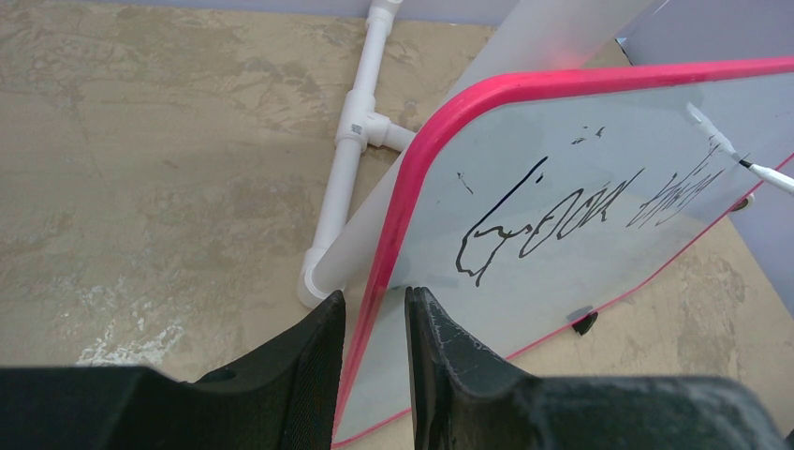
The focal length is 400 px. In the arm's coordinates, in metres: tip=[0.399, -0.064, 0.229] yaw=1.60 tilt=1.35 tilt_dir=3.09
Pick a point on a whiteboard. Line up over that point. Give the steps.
Whiteboard: pixel (566, 178)
Where the gripper would land: (381, 294)
Error right in the picture: about 0.055 m
Error up in the picture: about 0.037 m
Picture right, in the arm's axes = (cos(yaw), sin(yaw)) = (cos(1.60), sin(1.60)) = (-0.029, 1.000)
Picture up, in the arm's axes = (-sin(yaw), cos(yaw)) = (-1.000, -0.029)
Move = error right * picture right + error up * picture up = 0.055 * (-0.029, 1.000) + 0.037 * (-1.000, -0.029) = (-0.039, 0.054) m
Goal = tip + move = (0.399, -0.064) + (-0.039, 0.054) = (0.360, -0.010) m
Distance to move = sqrt((-0.039)^2 + 0.054^2) = 0.067 m
Already lined up (within 0.02 m)? 0.067 >= 0.02, so no
